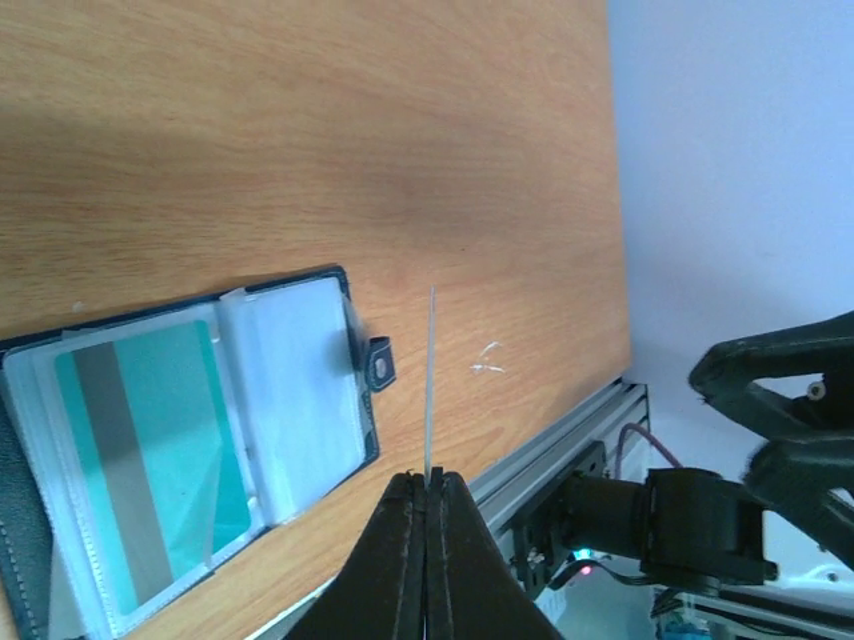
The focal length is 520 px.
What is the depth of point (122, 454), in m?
0.165
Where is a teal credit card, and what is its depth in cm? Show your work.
Location: (143, 399)
Edges: (129, 337), (183, 575)
Span in the image = √((183 - 129)² + (575 - 337)²) = 244 px
True span ≈ 8.5 cm
Distance from the camera = focal length · true span / span in the image = 520 · 8.5 / 244 = 18.1 cm
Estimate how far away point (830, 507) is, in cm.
11.3
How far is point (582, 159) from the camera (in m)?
0.555
